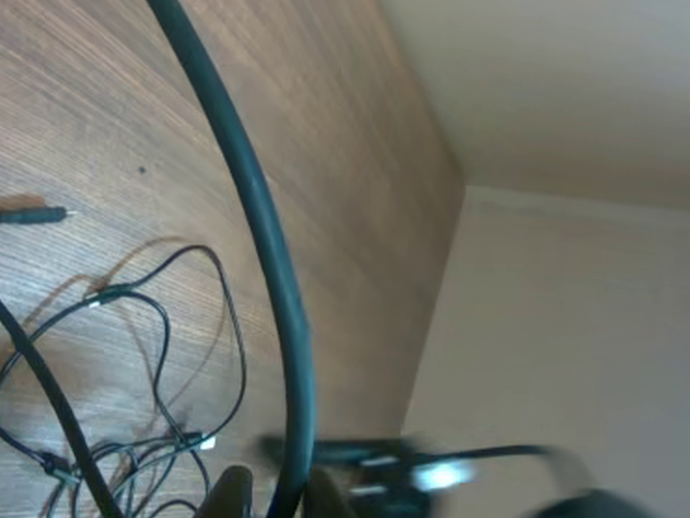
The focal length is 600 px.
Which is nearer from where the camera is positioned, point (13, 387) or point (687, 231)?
point (13, 387)

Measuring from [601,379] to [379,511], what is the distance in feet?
2.338

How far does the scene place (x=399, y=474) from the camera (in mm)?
306

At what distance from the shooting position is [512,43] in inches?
26.15

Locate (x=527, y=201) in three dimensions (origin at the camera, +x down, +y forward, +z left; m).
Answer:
(-0.093, 1.021, -0.294)

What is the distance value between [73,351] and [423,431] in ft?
2.359

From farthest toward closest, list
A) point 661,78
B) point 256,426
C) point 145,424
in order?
point 661,78 > point 256,426 > point 145,424

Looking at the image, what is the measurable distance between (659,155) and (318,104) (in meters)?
0.484

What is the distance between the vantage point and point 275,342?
1.841ft

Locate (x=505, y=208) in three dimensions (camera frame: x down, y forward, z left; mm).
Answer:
(-82, 1033, -262)

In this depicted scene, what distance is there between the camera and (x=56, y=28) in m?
0.300

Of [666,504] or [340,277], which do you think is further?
[666,504]

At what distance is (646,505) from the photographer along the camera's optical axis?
2.736 ft

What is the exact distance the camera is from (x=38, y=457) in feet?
1.085

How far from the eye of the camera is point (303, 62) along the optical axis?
1.716ft

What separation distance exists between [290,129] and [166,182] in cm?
16.0

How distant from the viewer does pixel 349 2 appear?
58.0 cm

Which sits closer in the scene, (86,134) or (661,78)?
(86,134)

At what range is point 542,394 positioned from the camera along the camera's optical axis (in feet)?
3.026

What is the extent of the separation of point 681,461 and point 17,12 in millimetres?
911

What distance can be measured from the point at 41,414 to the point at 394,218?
528 millimetres

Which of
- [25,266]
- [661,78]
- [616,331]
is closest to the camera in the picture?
[25,266]

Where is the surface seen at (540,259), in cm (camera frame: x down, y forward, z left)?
(0.1, 98.6, -30.5)
